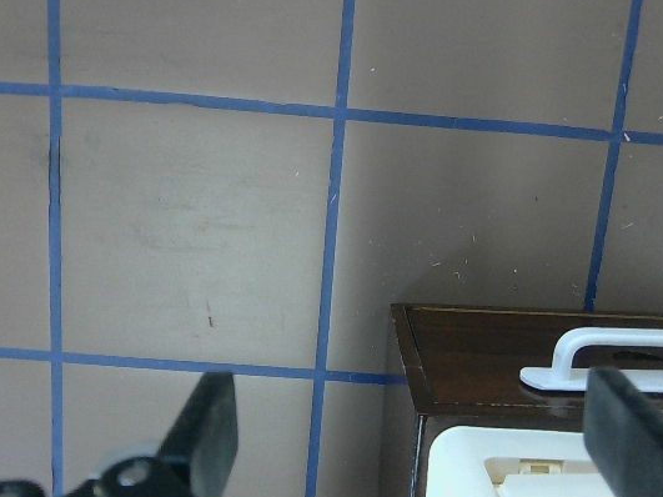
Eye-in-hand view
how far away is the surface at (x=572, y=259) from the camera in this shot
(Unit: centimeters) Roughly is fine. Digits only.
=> 51
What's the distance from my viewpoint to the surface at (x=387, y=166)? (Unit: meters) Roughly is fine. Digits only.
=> 0.50
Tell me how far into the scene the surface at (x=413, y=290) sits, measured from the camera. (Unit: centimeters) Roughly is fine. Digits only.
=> 52
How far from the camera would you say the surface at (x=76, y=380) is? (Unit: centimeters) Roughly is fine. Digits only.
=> 54
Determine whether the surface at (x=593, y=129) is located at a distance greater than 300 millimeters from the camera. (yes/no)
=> Yes.
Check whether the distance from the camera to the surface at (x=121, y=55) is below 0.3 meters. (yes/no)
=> No.
